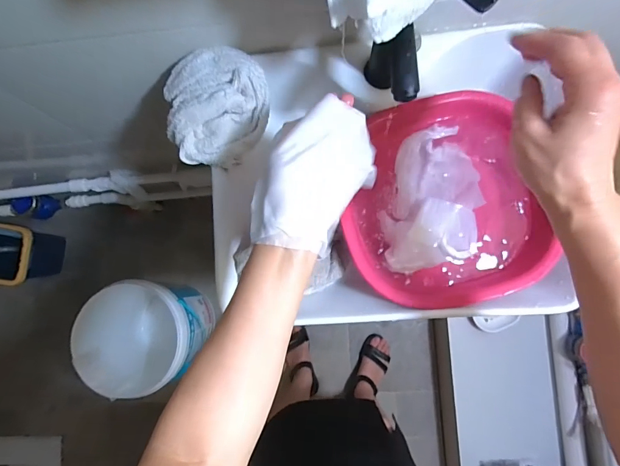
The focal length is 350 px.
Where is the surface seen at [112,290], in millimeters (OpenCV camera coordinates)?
(-570, 164, 1022)

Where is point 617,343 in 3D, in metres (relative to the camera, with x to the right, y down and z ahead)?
(0.220, 0.079, 0.254)

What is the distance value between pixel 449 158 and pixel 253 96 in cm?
29.5

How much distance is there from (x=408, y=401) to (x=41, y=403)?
1328 mm

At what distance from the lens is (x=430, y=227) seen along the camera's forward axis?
1.607 ft

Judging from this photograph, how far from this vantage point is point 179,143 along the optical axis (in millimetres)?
467

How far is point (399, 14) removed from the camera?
0.986 feet

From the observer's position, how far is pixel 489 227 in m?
0.516

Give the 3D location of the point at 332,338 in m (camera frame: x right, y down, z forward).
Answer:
(0.078, 0.372, 1.248)

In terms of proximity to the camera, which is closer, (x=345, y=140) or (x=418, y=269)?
(x=345, y=140)

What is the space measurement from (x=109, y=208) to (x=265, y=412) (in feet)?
3.842

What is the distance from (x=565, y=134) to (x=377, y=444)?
624mm

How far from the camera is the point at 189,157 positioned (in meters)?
0.471

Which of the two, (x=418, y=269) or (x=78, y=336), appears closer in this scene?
(x=418, y=269)

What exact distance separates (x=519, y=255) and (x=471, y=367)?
721mm

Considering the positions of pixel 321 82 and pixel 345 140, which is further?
pixel 321 82

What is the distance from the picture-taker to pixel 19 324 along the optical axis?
1310 millimetres

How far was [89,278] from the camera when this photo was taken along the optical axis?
132.3cm

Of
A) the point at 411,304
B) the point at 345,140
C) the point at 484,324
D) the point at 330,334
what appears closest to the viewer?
the point at 345,140

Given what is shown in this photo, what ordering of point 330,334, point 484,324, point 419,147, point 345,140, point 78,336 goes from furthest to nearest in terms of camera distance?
1. point 330,334
2. point 484,324
3. point 78,336
4. point 419,147
5. point 345,140

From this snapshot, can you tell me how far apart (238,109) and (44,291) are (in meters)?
1.279

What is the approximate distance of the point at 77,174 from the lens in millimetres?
1135

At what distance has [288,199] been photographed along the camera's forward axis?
329 mm
